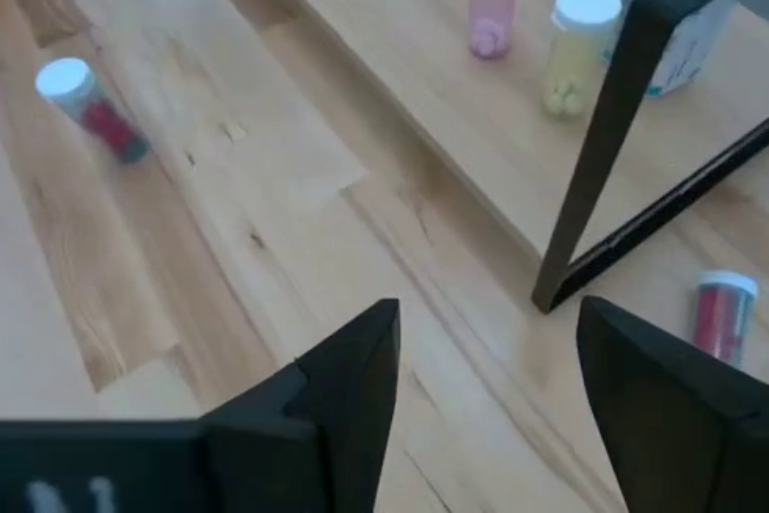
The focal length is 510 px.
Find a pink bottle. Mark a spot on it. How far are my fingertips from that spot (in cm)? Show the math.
Where the fingertips would meet: pixel (492, 320), depth ≈ 10.9 cm
Pink bottle: pixel (492, 0), depth ≈ 24.5 cm
Forward = object depth - fingertip depth = 24.5 - 10.9 = 13.6 cm
Right of the fingertips ≈ 1.3 cm
Down from the fingertips ≈ -13.1 cm
Distance = √(forward² + right² + down²) = √(13.6² + 1.3² + (-13.1)²) = 18.9 cm
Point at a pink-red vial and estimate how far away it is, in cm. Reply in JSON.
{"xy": [717, 316], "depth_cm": 23.6}
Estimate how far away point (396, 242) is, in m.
0.278
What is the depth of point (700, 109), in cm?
25.5
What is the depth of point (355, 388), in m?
0.071
